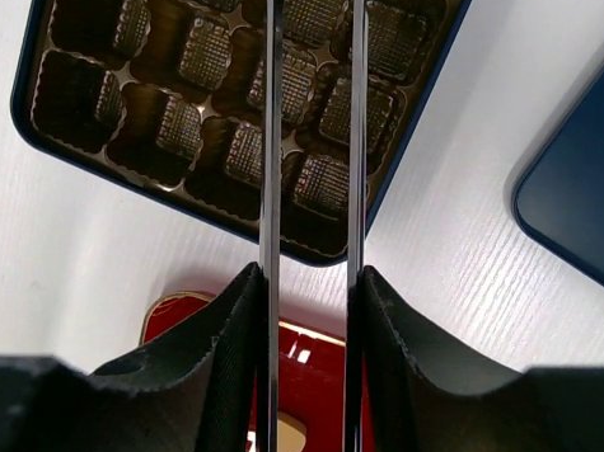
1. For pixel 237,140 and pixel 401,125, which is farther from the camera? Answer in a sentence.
Of pixel 237,140 and pixel 401,125, the more remote from the camera is pixel 237,140.
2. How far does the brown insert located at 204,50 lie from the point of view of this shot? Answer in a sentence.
The brown insert located at 204,50 appears at a camera distance of 263 millimetres.
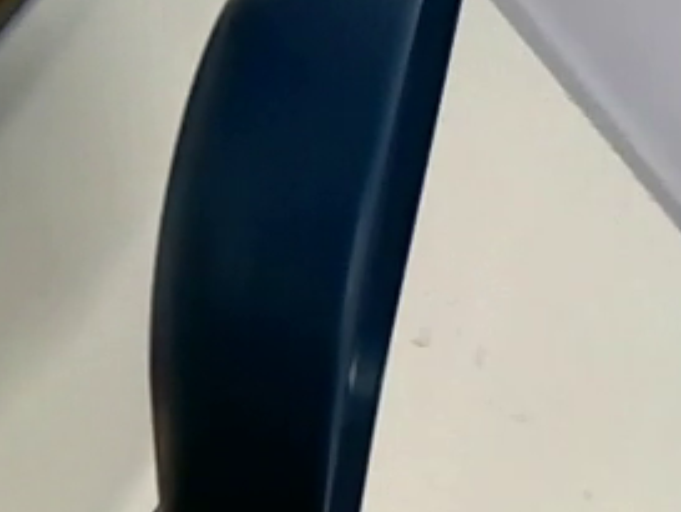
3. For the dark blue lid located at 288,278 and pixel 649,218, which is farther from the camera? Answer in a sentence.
Of the dark blue lid located at 288,278 and pixel 649,218, the more remote from the camera is pixel 649,218.
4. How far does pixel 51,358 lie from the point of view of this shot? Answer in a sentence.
Pixel 51,358 appears at a camera distance of 374 millimetres.
